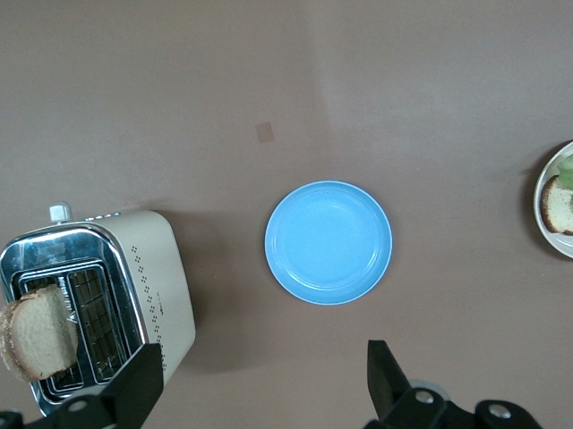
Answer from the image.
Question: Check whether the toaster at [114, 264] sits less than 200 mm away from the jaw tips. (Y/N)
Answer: N

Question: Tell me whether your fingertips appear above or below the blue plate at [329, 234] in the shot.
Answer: below

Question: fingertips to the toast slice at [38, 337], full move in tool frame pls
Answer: left 271 mm, down 91 mm and forward 214 mm

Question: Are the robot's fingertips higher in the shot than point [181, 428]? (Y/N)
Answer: Y

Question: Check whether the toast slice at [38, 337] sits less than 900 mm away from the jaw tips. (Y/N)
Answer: Y

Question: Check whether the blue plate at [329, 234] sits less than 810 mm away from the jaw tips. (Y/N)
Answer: Y

